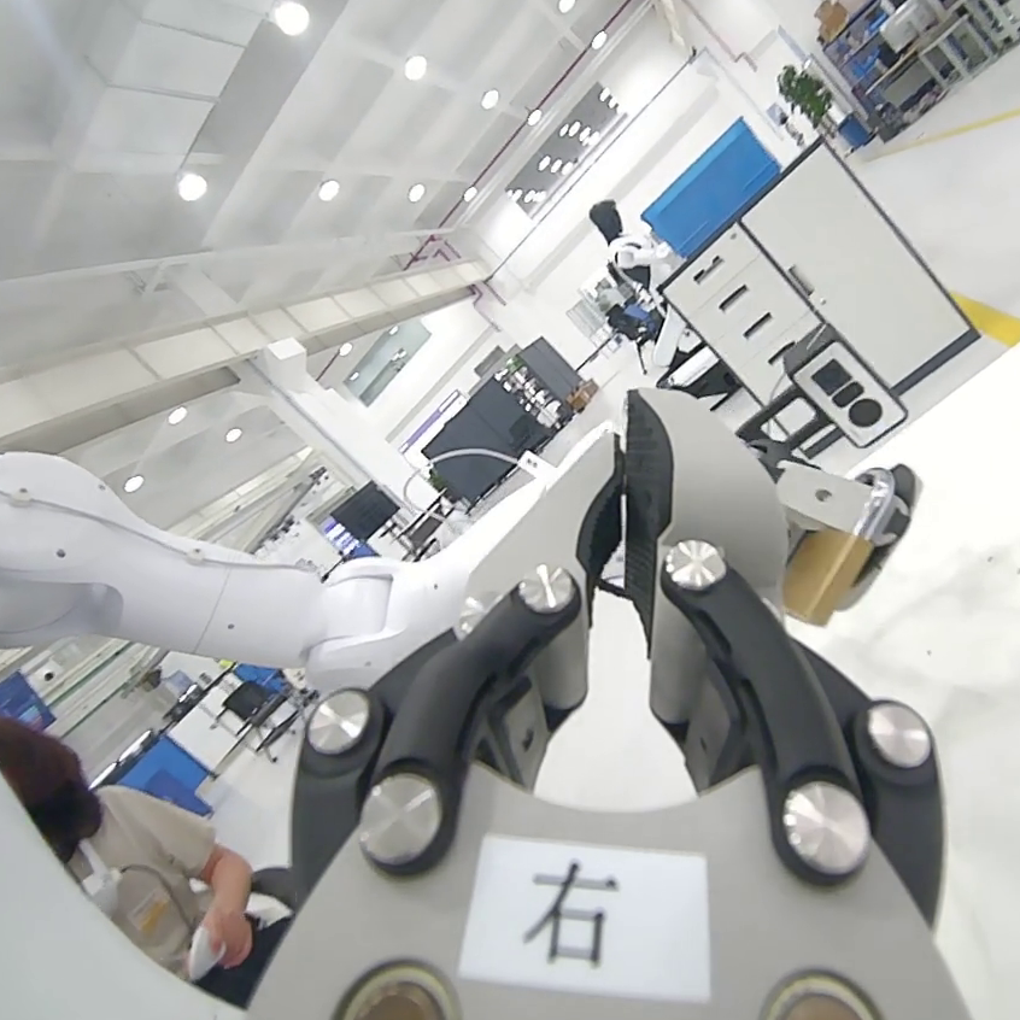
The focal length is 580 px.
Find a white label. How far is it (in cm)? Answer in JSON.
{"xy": [561, 915], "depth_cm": 5.0}
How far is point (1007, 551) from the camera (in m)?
0.34
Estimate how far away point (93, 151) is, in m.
3.06
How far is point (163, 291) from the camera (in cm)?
428.3
